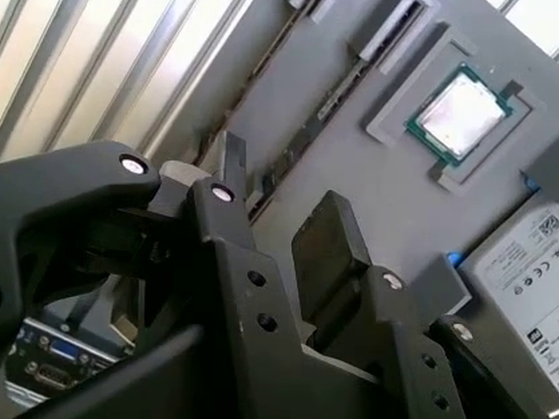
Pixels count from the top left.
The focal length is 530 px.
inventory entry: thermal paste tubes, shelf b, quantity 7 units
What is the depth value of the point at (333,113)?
~23.3cm.
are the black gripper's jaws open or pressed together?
open, with a gap between
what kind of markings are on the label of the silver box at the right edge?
it has a square barcode, small printed text and a row of little dark symbols.
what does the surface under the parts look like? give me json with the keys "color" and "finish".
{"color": "gray", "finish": "plain and smooth"}
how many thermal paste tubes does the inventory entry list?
7 units
